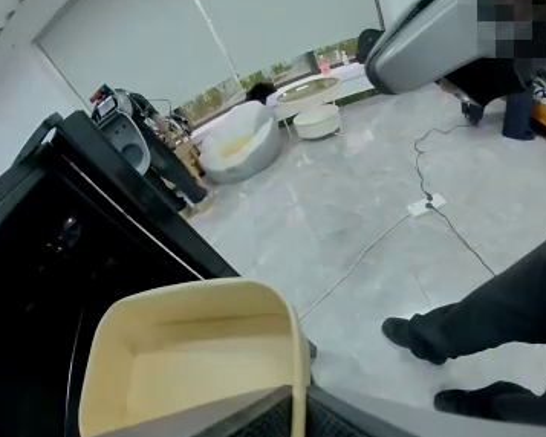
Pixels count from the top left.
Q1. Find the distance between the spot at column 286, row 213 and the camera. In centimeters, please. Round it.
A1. 164 centimeters

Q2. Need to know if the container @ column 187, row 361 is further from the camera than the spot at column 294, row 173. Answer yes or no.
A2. no

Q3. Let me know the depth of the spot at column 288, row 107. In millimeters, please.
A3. 2274 millimeters

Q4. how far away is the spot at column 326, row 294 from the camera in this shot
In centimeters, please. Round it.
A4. 108 centimeters

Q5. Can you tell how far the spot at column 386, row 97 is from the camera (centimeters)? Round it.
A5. 249 centimeters

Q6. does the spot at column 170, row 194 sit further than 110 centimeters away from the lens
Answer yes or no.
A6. yes

